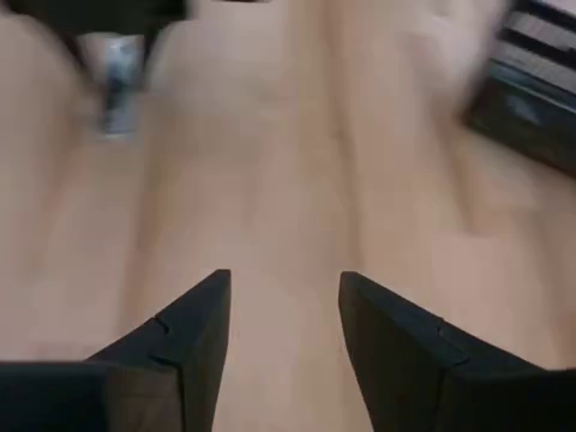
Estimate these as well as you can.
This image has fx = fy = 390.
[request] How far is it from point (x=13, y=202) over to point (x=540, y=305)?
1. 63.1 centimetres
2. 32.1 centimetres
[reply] 2
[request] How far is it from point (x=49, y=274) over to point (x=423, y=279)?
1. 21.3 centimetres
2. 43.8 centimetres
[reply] 1
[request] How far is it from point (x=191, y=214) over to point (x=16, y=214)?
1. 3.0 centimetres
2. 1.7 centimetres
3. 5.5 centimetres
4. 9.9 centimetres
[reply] 4
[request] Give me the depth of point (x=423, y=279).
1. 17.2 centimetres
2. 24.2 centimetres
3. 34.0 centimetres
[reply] 2
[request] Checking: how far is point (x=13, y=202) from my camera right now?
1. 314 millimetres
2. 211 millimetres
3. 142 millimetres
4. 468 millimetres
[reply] 2
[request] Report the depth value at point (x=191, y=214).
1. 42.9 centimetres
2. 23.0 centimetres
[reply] 2
